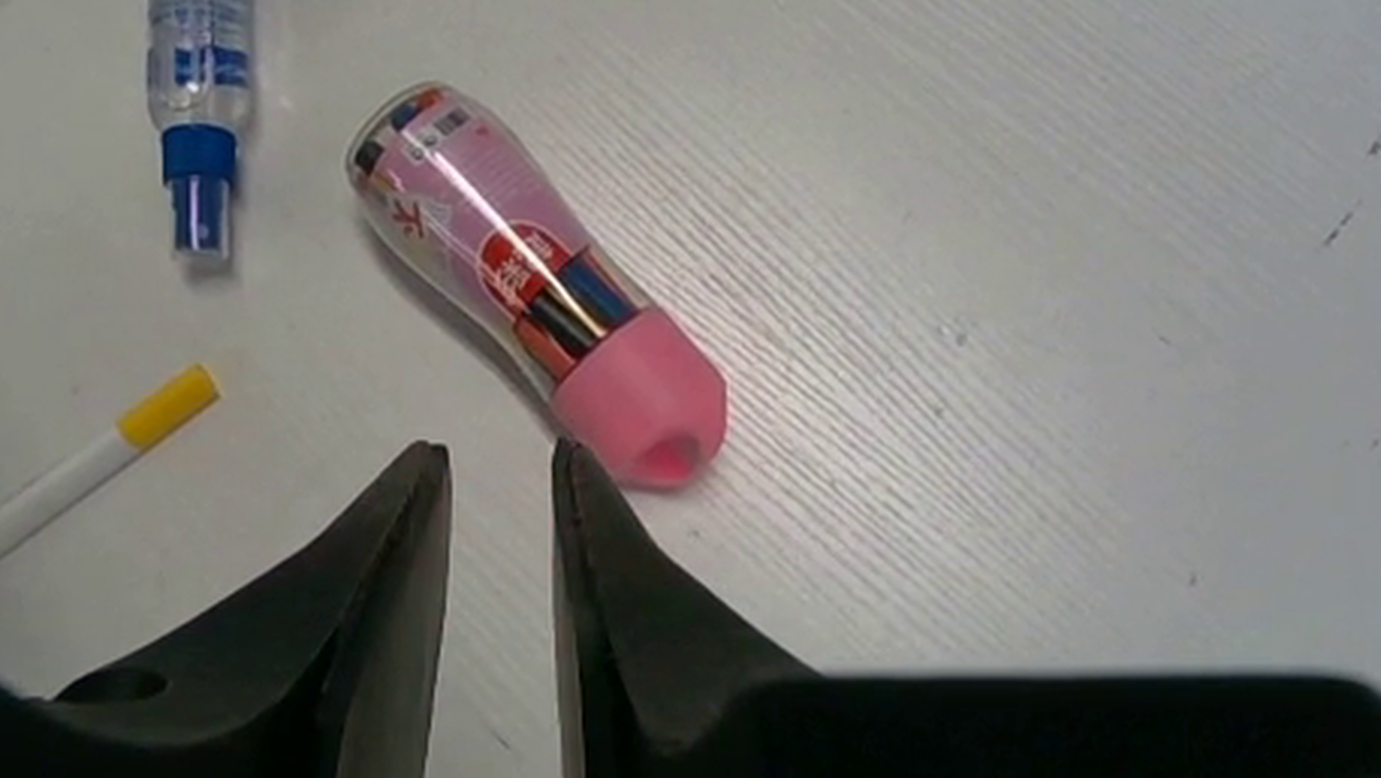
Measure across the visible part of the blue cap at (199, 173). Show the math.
True size ≈ 3.9 cm
Opposite edges: (199, 125), (199, 251)
Apparent size = 251 − 125 = 126 px
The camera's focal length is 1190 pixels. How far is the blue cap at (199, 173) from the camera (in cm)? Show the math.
Distance = focal length × true size ÷ apparent size = 1190 × 3.9 ÷ 126 = 36.8 cm
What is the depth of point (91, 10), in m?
0.407
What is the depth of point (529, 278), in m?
0.324
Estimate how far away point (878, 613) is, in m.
0.334
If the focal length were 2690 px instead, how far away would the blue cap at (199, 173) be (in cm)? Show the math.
Distance = focal length × true size ÷ apparent size = 2690 × 3.9 ÷ 126 = 83.3 cm
